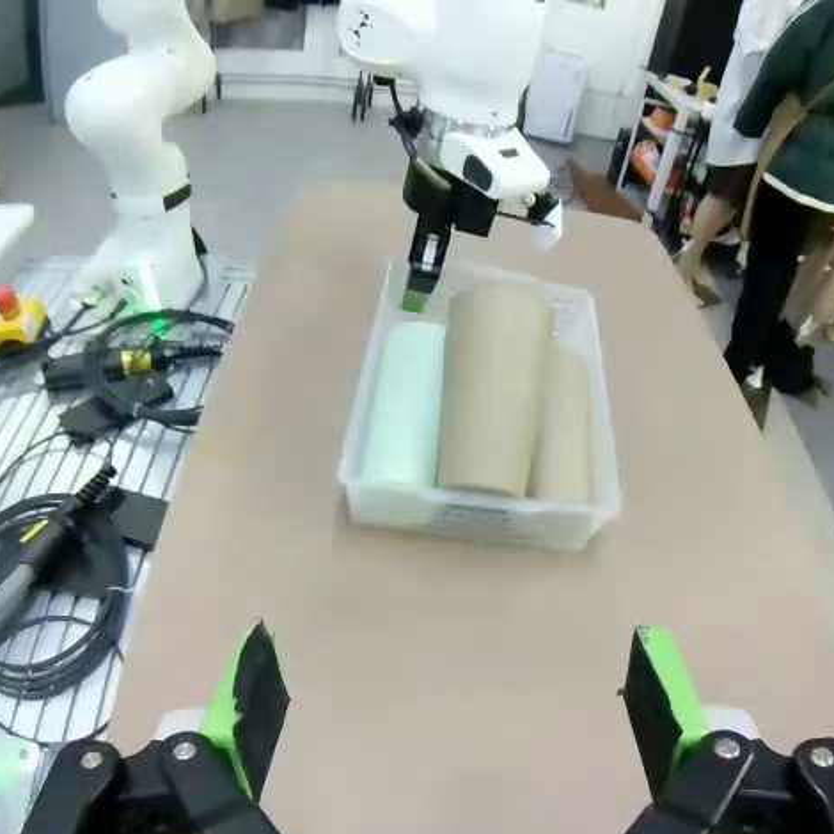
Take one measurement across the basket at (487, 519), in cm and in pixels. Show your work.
Actual size ≈ 21.3 cm
Edges: (359, 385), (611, 425)
Size in pixels = √((611 - 359)² + (425 - 385)²) = 255 px
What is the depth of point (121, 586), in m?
0.57
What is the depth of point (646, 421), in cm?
65.4
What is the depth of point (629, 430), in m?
0.64
